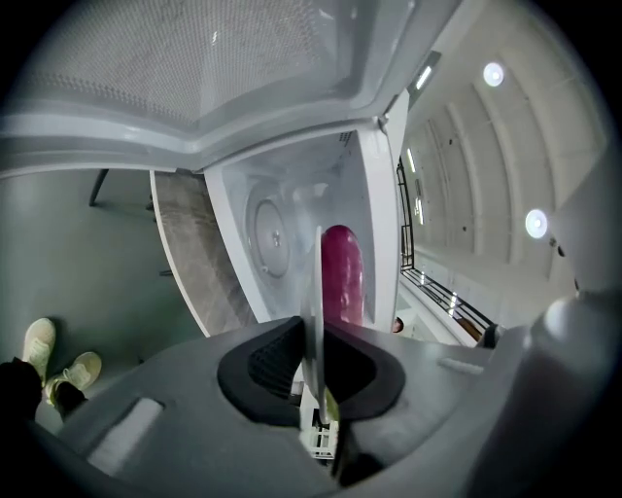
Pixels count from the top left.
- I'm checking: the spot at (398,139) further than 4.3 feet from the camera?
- Yes.
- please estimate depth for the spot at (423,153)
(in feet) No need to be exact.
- 17 feet.
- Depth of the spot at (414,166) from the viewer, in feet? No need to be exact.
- 20 feet.
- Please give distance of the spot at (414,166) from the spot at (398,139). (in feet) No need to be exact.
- 17 feet.
